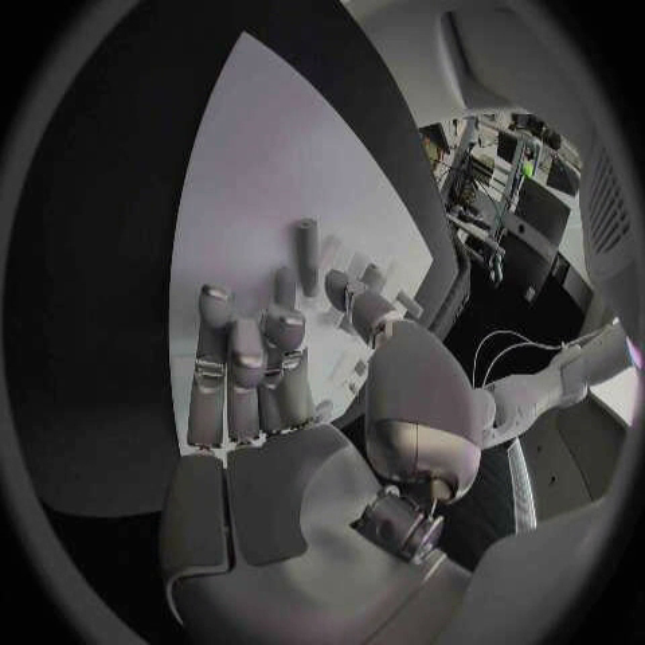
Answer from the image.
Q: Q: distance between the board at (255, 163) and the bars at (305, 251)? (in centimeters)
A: 5.8
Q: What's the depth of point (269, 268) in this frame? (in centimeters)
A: 12.4
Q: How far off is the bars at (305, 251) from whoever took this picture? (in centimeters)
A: 12.4
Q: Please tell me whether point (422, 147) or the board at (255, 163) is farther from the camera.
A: point (422, 147)
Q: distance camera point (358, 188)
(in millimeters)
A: 131
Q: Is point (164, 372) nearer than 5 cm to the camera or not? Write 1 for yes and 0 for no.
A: 0
